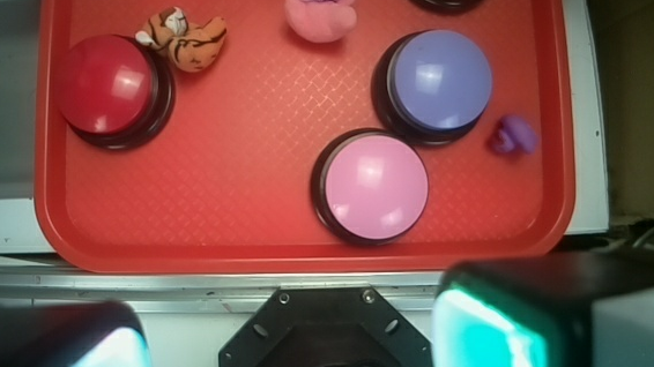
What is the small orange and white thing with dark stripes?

A toy tiger

The large red button @ column 106, row 90 is how far from the purple button @ column 440, row 80? Roughly is fine.

Somewhere around 23 centimetres.

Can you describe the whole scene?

A red tray holds several round push buttons with black bases, including red, pink and periwinkle blue ones. A small striped toy tiger, a pink toy and a little purple object are also on it. Dark gripper parts with glowing cyan-green areas show along the bottom edge.

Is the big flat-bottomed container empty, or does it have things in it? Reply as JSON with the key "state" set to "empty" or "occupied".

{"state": "occupied"}

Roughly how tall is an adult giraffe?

An adult giraffe stands roughly 4.5 to 5.5 metres tall.

